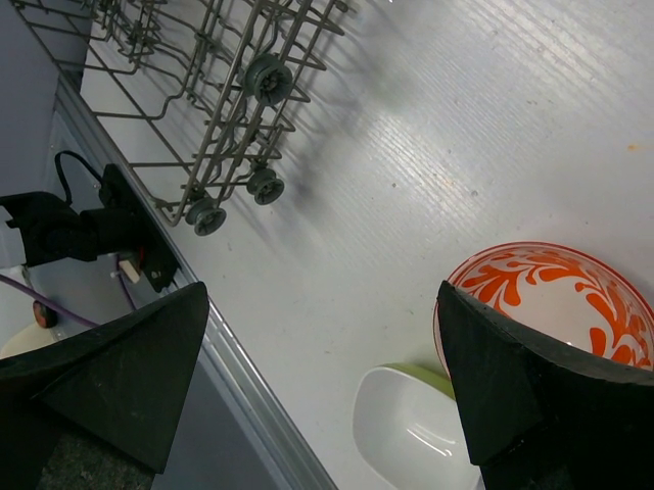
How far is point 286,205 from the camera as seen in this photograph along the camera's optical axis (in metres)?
0.39

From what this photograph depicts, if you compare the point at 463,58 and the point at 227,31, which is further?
the point at 227,31

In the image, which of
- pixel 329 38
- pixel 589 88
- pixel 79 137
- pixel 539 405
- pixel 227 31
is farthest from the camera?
pixel 79 137

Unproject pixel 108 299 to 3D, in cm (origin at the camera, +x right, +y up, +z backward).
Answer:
(-39.0, -9.8, -68.6)

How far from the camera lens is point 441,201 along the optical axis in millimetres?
293

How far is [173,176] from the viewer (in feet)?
1.64

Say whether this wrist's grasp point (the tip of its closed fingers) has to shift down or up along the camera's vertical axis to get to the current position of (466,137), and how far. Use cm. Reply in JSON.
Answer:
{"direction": "up", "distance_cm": 9.1}

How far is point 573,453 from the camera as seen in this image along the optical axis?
2.54 inches

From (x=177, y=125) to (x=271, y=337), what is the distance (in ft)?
0.89

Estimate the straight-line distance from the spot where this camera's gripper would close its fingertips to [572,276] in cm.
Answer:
16.6

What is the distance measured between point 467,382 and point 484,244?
0.18 m

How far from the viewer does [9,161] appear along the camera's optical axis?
0.70 metres

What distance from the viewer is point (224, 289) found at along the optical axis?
1.569 ft

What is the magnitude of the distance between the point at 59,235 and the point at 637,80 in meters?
0.55

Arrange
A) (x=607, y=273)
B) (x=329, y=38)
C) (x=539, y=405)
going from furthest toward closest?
1. (x=329, y=38)
2. (x=607, y=273)
3. (x=539, y=405)

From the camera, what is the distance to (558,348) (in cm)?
8.6

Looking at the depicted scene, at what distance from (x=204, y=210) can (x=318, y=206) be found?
10.1 cm

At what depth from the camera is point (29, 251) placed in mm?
438

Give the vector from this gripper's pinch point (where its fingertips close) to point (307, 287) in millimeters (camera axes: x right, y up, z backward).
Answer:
(-22, -25, -244)

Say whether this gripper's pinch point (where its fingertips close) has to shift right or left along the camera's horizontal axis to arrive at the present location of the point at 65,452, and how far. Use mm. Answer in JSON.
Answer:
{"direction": "left", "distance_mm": 44}

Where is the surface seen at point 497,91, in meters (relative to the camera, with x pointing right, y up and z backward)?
(0.104, 0.098, -0.257)

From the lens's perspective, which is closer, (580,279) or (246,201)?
(580,279)

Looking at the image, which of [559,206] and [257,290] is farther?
[257,290]

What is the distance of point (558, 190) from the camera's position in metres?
0.25

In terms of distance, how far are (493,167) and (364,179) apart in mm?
103

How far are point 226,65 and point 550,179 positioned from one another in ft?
1.04

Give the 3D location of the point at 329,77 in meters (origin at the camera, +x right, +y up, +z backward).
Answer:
(-0.005, 0.138, -0.332)
